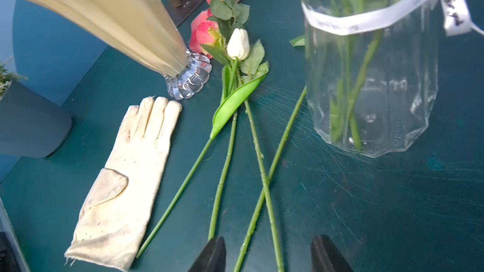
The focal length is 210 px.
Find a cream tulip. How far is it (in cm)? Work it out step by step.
Pixel: (238, 44)
Opposite edges: (235, 57), (243, 29)
Size in pixels = √((243 - 235)² + (57 - 29)²) = 29 px
Physical size ≈ 4.3 cm
Distance from the camera = focal length × physical size / size in pixels = 210 × 4.3 / 29 = 31.1 cm
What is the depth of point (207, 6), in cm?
50.7
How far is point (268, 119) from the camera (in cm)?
29.0
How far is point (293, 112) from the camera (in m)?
0.277
